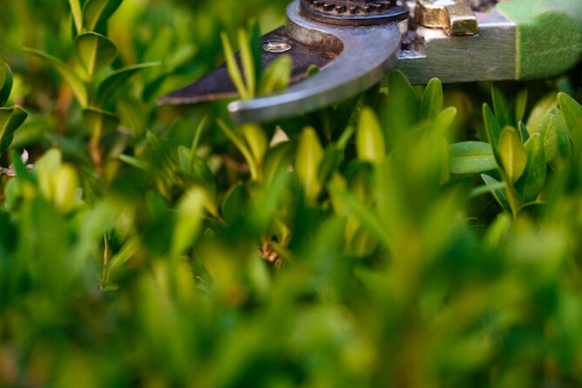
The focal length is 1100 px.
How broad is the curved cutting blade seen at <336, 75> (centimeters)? 2.7 cm
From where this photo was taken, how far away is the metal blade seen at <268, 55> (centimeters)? 28.9 cm
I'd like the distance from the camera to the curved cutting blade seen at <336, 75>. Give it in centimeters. 26.3 cm
